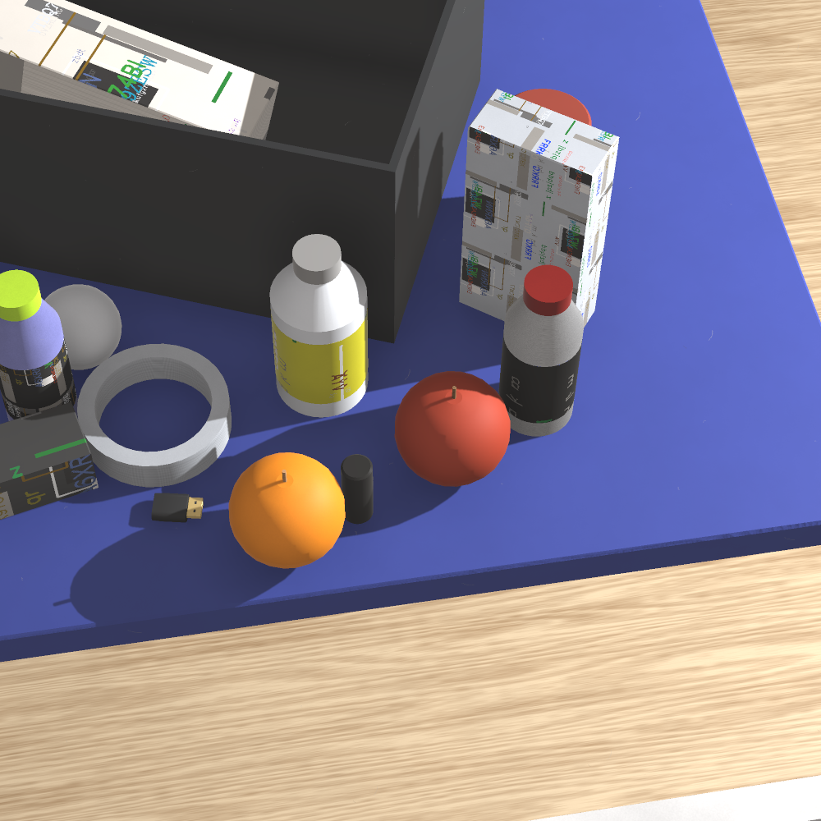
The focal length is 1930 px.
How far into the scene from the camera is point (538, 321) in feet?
3.882

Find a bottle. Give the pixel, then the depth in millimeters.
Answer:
(541, 353), 1193 millimeters

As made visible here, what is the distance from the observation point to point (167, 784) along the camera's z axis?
1.980 metres

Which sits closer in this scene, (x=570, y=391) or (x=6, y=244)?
(x=570, y=391)

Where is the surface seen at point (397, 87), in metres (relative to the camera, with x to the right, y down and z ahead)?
(-0.010, -0.243, 1.447)

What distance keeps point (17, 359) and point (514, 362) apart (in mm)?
309

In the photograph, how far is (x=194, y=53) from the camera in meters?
1.313

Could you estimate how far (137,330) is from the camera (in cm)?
131.3

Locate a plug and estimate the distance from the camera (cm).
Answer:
(176, 507), 121.9 cm

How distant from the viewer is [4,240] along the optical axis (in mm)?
1326

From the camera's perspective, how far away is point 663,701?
204.2 cm

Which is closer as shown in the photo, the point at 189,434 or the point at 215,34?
the point at 189,434

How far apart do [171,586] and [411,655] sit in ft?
2.956

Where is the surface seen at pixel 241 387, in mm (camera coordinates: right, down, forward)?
(-113, -16, 1286)

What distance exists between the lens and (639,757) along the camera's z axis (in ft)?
6.573

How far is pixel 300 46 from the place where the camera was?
1468mm

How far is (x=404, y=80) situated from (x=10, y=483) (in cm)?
45.9

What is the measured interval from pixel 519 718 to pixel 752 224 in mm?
807
